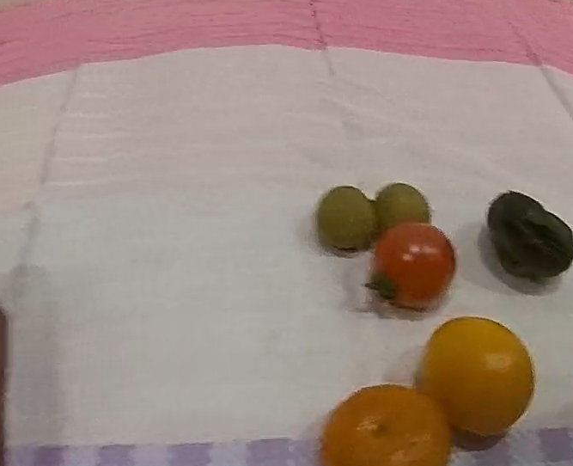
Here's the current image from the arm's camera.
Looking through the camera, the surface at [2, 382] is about 169 mm away.
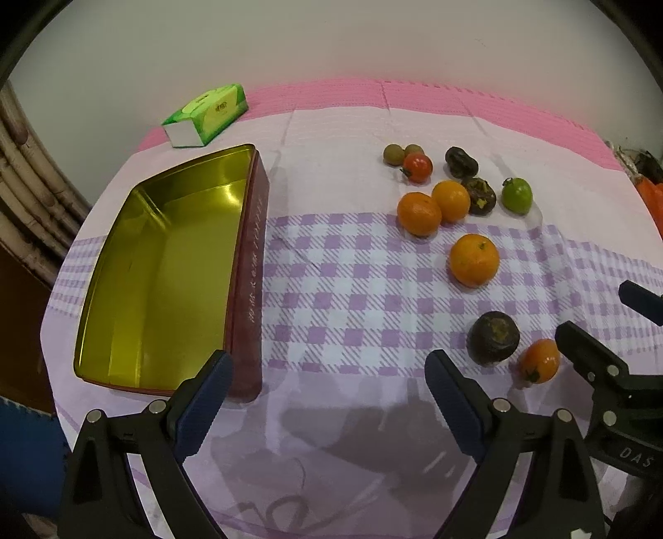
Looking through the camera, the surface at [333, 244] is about 210 mm away.
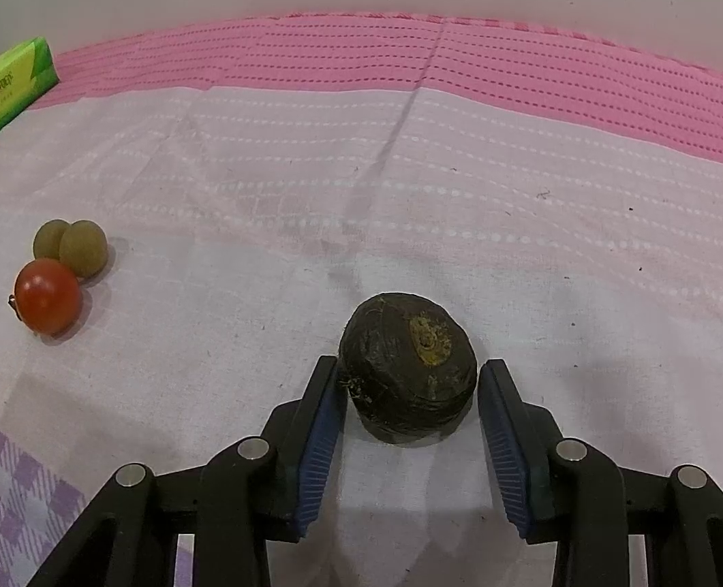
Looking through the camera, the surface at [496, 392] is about 99 mm away.
